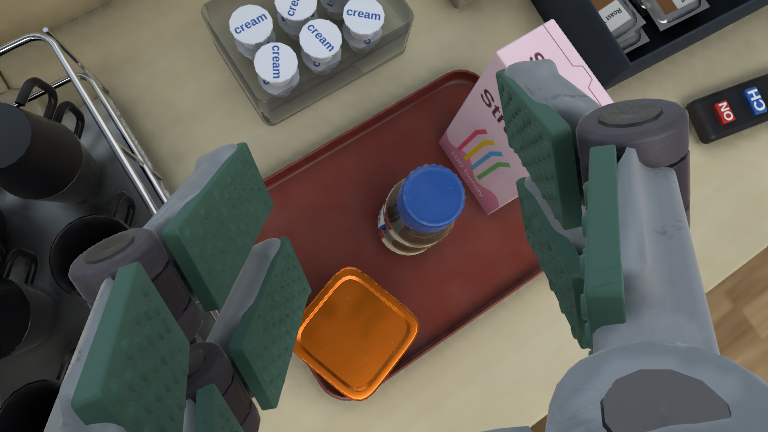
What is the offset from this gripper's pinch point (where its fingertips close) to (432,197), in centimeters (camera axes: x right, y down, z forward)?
(3.3, -1.4, 24.9)

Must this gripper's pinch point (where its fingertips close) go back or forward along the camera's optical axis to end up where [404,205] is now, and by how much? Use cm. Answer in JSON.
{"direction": "forward", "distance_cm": 24.6}

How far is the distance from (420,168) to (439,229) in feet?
0.159

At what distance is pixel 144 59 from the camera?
520 millimetres

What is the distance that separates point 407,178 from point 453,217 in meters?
0.044

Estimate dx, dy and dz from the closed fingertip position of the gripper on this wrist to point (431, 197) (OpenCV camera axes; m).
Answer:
(0.033, -0.014, 0.249)

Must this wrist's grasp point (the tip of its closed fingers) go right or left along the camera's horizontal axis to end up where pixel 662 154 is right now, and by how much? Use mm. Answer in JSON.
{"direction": "right", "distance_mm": 38}

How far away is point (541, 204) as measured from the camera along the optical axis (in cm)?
12.4

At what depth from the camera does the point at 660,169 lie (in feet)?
0.244

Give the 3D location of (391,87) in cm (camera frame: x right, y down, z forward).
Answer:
(0.8, -13.5, 54.1)

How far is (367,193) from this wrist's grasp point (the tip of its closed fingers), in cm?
38.7

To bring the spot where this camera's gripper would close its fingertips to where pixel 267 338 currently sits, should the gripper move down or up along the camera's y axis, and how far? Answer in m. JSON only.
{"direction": "down", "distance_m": 0.028}

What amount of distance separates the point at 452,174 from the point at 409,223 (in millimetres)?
49

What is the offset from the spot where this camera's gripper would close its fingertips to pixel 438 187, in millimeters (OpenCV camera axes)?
(38, -22, 251)

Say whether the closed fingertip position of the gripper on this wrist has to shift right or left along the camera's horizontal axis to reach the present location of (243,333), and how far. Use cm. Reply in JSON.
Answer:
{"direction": "left", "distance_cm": 3.3}

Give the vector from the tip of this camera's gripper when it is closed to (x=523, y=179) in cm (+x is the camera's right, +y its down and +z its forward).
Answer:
(3.5, -1.0, 0.9)

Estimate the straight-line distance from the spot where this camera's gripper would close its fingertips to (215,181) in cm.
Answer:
4.3

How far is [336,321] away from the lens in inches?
14.77

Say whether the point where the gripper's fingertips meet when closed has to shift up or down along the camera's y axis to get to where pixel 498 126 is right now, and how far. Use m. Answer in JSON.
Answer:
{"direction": "up", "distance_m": 0.070}

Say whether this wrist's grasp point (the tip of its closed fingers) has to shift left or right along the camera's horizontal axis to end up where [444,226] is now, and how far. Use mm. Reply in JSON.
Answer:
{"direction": "right", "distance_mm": 43}
